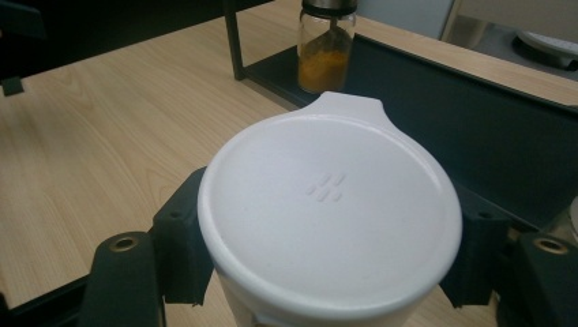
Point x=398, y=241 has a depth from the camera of 6 cm.
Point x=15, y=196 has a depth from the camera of 26 cm.
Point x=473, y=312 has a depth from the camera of 19 cm.
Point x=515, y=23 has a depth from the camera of 128 cm.
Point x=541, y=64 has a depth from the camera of 173 cm.
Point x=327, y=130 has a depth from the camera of 9 cm.
